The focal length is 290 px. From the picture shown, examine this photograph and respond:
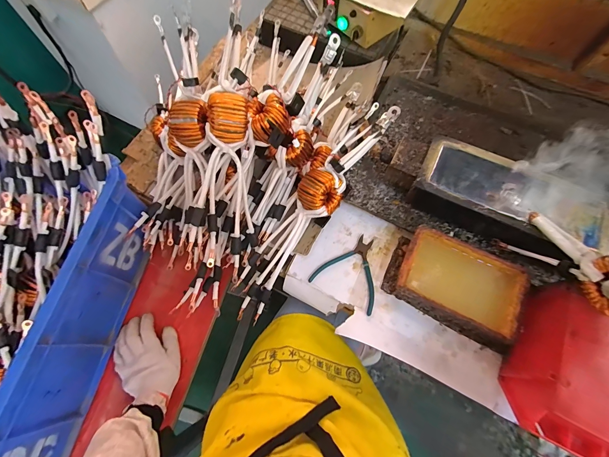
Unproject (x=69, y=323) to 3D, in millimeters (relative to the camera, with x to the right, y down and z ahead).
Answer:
(-380, 154, 470)

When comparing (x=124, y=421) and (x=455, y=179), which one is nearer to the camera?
(x=124, y=421)

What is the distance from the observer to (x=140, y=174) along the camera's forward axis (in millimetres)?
677

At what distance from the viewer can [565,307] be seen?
0.446 metres

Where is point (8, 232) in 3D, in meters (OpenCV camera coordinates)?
(-0.503, 0.007, 0.494)

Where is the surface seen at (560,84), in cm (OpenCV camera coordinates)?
(68.0, -38.4, 77.2)

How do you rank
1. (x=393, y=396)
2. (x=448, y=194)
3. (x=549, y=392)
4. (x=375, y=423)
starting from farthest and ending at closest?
(x=393, y=396)
(x=448, y=194)
(x=375, y=423)
(x=549, y=392)

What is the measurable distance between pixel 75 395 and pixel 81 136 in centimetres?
44.5

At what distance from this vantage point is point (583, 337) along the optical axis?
1.375ft

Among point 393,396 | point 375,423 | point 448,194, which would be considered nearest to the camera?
point 375,423

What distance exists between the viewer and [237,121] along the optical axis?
1.593 feet

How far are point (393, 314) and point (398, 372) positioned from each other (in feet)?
2.885

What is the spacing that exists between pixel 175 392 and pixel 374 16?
0.907 meters

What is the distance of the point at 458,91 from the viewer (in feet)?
2.499

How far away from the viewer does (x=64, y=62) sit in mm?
1277

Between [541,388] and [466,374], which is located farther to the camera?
[466,374]

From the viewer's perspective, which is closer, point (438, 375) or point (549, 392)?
point (549, 392)

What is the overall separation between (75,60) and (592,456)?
6.251ft

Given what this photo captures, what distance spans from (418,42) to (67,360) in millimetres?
1081

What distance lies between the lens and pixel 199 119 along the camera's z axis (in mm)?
507

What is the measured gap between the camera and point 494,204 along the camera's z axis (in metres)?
0.532

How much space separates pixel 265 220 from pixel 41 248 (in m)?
0.390

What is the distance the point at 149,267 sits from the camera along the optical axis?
2.070 ft
